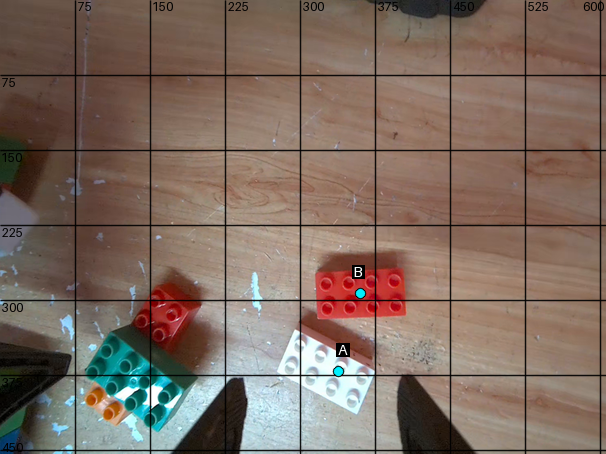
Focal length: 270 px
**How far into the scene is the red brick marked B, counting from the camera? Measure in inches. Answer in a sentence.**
It's 7.7 in away.

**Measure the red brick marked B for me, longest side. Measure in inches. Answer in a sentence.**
I'd put the red brick marked B at 2.5 in.

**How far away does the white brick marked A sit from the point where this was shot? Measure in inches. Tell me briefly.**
7.6 in from the camera.

